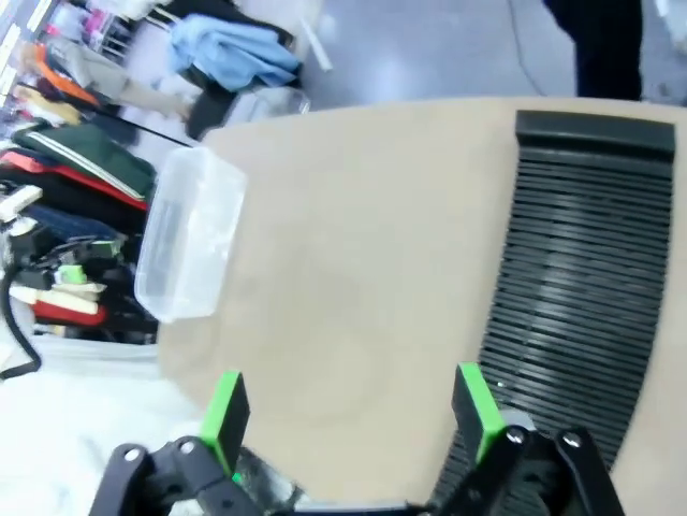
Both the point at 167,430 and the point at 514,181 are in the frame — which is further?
the point at 167,430

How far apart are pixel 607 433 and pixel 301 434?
420 mm

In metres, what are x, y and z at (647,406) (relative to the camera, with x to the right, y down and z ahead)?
(0.286, 0.133, 0.266)

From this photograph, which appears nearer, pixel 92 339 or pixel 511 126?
pixel 511 126

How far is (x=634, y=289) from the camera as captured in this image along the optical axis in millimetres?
291

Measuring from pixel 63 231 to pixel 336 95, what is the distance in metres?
1.45

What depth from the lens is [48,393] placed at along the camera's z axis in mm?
1335

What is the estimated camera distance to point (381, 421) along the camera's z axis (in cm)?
46.4

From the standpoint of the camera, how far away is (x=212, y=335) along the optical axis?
723 millimetres

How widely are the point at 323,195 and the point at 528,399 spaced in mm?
410

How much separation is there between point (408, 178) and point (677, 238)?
34.0cm

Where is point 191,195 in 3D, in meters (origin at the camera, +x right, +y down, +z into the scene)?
(-0.323, -0.149, 0.765)

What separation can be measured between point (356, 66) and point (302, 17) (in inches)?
31.94

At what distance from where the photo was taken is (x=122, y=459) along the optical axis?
0.269 ft

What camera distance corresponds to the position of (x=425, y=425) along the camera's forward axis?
16.71 inches

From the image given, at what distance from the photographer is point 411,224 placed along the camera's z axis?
19.12 inches

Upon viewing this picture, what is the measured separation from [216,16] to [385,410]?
84.73 inches

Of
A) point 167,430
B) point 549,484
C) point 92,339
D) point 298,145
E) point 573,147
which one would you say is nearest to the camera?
point 549,484

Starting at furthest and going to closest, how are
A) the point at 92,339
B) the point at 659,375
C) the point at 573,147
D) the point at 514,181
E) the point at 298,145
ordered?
the point at 92,339 → the point at 298,145 → the point at 514,181 → the point at 573,147 → the point at 659,375

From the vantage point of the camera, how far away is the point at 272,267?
64.0 cm

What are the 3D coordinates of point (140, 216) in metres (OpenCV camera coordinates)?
(-0.963, -0.232, 1.640)

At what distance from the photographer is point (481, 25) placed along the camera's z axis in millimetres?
1355
